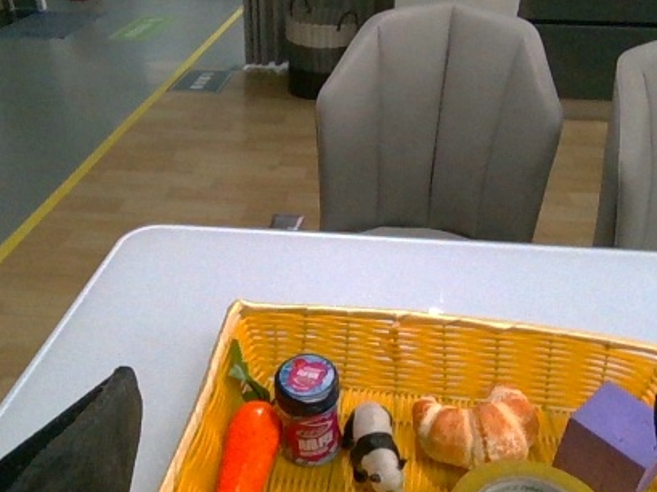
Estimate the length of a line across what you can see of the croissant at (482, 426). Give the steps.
Real span: about 9.0 cm
Edges: (419, 436), (536, 418)
Apparent span = sqrt((536 - 419)^2 + (436 - 418)^2) = 118 px
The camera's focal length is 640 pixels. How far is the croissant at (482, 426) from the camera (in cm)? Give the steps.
Depth = focal length * real span / apparent span = 640 * 9.0 / 118 = 48.8 cm
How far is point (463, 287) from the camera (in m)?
0.74
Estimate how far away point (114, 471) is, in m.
0.09
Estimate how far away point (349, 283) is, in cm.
74.1
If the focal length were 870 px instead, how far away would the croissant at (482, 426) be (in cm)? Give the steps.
Depth = focal length * real span / apparent span = 870 * 9.0 / 118 = 66.4 cm
